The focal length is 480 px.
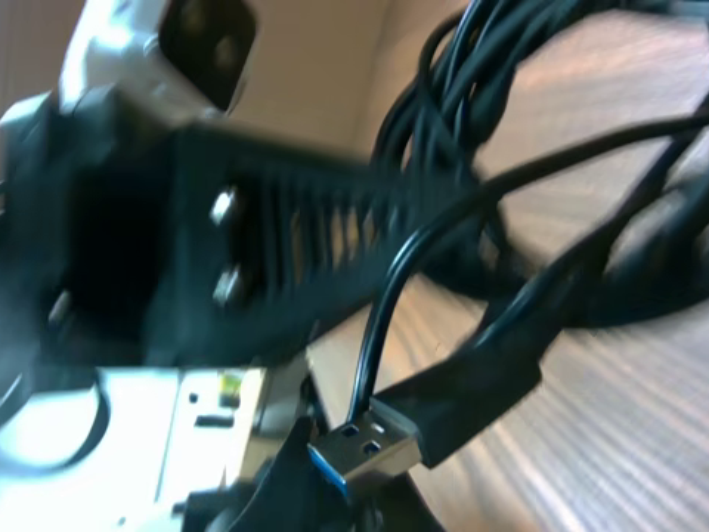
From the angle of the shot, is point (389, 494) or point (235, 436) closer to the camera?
point (389, 494)

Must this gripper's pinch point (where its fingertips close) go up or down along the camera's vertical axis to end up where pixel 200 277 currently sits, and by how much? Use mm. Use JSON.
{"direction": "up", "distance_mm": 32}

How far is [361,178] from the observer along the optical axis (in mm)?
123

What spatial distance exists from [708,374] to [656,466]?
4.4cm

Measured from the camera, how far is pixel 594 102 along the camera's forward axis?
0.910 feet

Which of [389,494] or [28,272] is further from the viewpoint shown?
[28,272]

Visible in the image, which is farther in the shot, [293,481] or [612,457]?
[612,457]

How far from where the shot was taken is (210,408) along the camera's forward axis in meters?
2.27

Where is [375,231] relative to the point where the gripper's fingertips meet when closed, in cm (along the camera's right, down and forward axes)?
(0.8, -4.3, 2.7)

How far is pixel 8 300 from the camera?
0.10 meters

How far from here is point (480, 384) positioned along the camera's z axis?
0.311 ft

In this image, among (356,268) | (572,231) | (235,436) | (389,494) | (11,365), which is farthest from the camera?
(235,436)

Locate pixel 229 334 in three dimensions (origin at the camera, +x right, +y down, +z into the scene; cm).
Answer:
(-3.0, 1.7, 11.5)

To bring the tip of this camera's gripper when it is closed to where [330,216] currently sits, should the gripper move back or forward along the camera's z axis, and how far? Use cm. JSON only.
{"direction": "forward", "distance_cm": 2.8}

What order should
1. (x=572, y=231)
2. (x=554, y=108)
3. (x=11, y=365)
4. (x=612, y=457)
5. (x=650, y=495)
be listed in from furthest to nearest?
1. (x=554, y=108)
2. (x=572, y=231)
3. (x=612, y=457)
4. (x=650, y=495)
5. (x=11, y=365)

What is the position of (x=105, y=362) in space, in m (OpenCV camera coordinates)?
(-0.060, 0.023, 0.114)

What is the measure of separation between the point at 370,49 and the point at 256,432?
6.060 feet

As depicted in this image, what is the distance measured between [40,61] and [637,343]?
0.84 meters

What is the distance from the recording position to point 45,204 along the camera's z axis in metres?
0.10

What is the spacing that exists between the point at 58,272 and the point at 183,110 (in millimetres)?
73

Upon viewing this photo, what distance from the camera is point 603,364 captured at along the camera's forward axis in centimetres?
23.5

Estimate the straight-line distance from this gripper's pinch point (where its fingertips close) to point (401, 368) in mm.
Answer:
367

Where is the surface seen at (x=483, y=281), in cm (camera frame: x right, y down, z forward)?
(3.2, 0.4, 12.0)

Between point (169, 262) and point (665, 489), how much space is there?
0.21 meters

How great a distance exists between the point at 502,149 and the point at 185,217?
0.975 feet

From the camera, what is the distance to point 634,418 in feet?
0.70

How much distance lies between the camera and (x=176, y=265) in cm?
11.7
